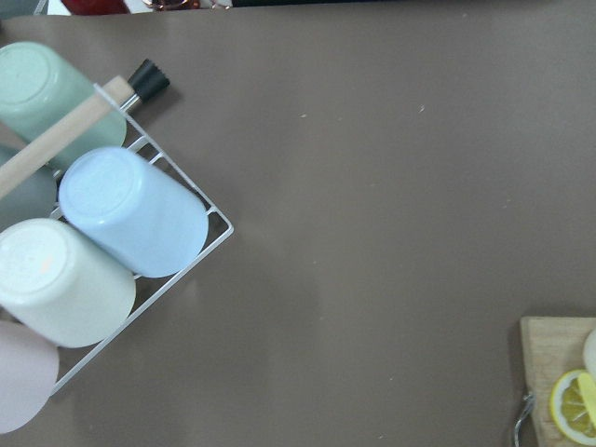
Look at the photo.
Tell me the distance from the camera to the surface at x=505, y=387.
373 millimeters

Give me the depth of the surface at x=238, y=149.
431 millimeters

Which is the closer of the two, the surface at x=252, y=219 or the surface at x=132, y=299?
The surface at x=132, y=299

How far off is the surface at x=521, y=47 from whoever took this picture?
447 millimeters

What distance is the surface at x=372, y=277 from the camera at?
398 millimeters

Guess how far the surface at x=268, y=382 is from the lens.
381 millimeters

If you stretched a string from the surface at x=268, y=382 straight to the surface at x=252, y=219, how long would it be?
149 millimeters

